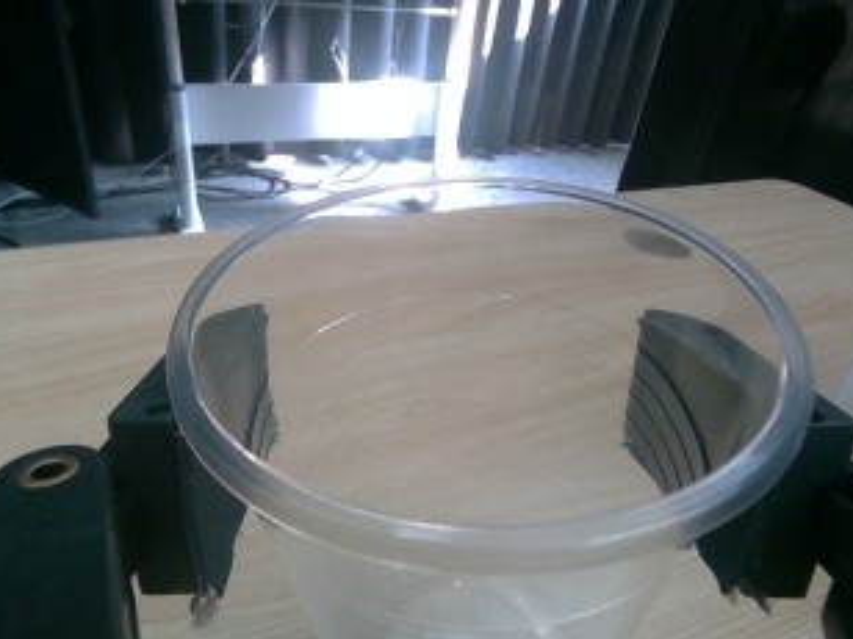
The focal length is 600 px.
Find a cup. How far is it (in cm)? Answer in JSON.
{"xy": [427, 322], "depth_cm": 13.8}
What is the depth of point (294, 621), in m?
0.18
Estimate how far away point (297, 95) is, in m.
1.56
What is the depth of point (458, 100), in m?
1.72
